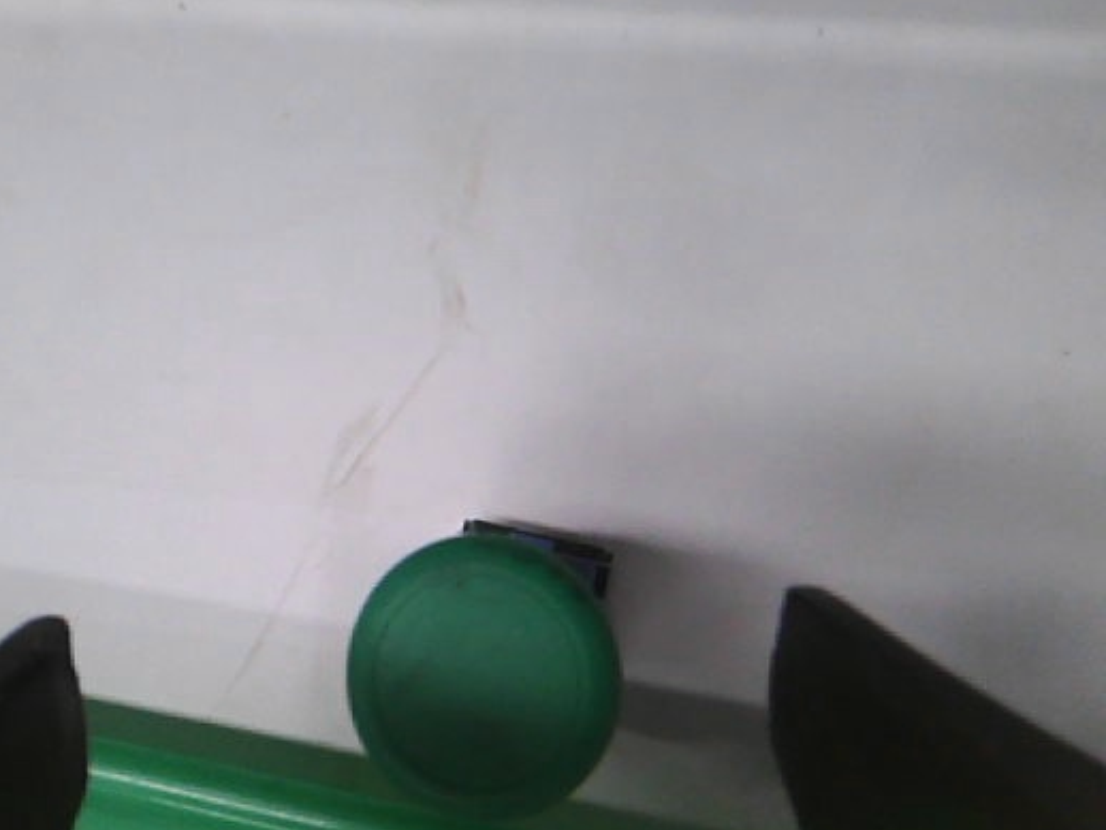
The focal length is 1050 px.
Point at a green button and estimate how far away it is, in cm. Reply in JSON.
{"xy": [481, 660], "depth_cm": 14.9}
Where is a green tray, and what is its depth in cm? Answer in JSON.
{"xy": [212, 826], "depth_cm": 20.1}
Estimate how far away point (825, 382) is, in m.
0.218
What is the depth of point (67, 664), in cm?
10.8
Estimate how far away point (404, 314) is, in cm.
23.6
